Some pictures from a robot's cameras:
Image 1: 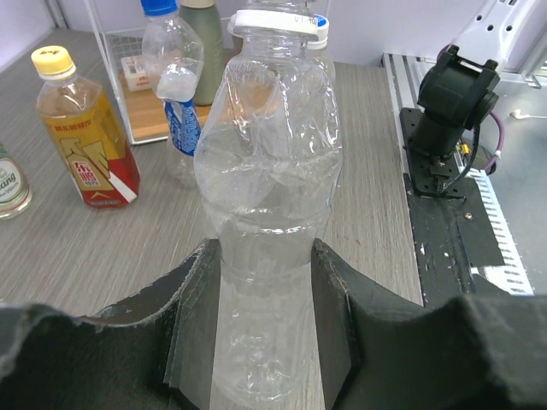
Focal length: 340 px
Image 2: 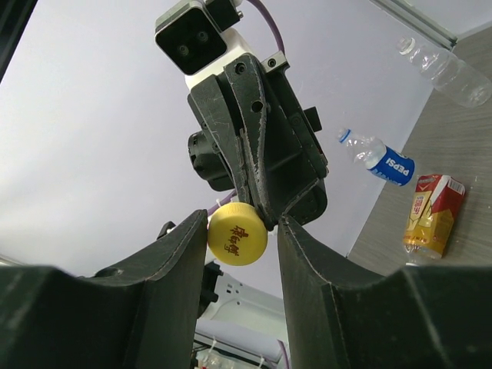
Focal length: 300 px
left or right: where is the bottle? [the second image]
Right.
